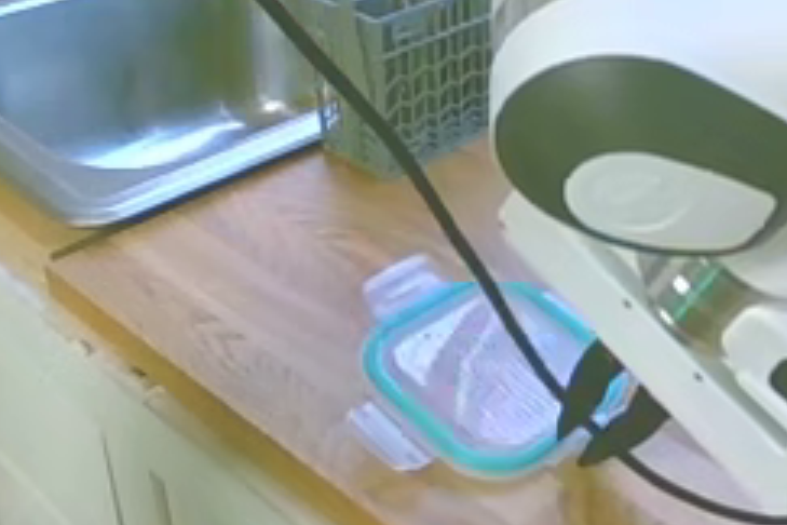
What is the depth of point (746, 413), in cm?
53.9
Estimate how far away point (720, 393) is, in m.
0.54
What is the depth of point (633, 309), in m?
0.56
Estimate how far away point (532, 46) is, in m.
0.40
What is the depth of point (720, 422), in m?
0.55
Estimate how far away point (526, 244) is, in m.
0.59
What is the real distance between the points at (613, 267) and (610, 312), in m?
0.02
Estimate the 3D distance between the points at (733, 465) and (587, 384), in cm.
9.0
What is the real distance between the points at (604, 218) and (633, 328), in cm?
15.8
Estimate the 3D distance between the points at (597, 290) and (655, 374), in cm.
4.6
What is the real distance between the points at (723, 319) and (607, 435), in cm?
15.6
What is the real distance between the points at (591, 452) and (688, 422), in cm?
8.8
